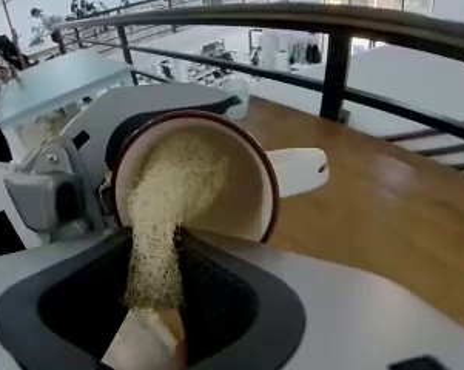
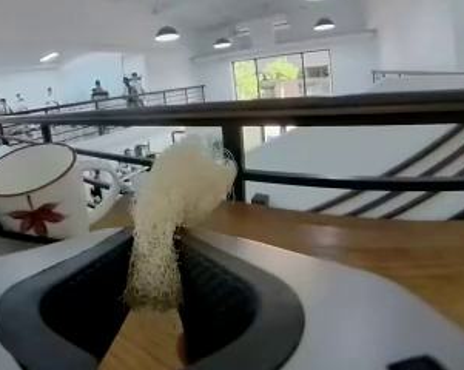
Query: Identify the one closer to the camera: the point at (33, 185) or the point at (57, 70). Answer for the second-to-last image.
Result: The point at (33, 185) is closer.
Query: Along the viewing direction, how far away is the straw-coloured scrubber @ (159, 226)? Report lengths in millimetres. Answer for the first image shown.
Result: Approximately 102 mm.
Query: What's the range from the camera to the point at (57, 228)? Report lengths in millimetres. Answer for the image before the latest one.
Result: 90 mm, roughly.
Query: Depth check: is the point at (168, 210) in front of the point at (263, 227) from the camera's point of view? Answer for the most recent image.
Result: Yes
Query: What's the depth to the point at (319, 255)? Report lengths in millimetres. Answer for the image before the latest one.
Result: 385 mm.
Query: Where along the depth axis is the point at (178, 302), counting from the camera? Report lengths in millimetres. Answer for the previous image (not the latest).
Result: Maybe 103 mm.
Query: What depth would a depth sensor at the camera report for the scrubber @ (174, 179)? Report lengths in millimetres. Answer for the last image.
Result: About 105 mm from the camera.
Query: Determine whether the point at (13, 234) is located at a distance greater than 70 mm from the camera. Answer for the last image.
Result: Yes
